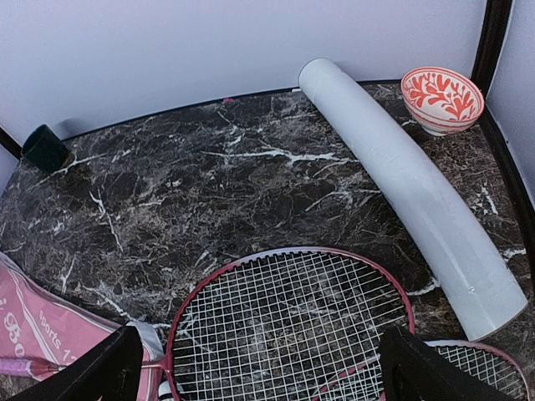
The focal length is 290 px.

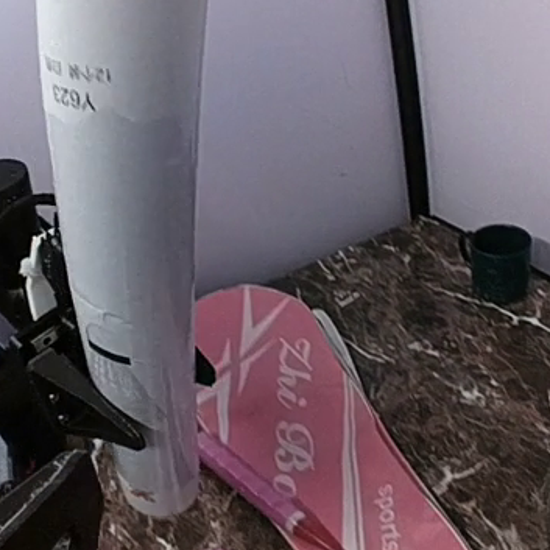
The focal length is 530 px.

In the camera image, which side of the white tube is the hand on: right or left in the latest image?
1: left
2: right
2: right
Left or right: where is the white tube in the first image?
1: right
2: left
1: right
